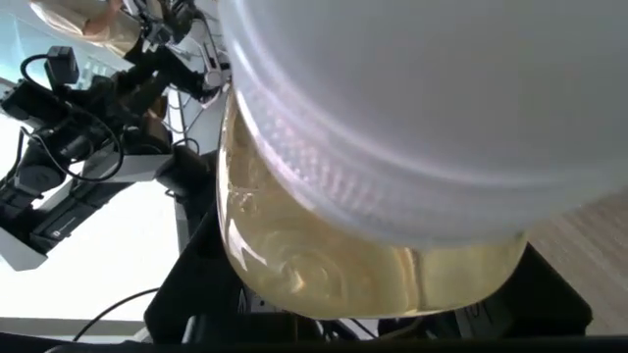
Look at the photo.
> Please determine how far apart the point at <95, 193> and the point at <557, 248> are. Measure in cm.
61 centimeters.
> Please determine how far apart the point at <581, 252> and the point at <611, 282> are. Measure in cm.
3 centimeters.
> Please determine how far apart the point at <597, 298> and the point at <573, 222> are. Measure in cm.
7 centimeters.
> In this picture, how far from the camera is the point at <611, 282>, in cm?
29 centimeters.
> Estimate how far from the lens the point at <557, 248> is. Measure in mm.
325 millimeters.
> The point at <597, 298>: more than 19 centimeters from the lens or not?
Yes.
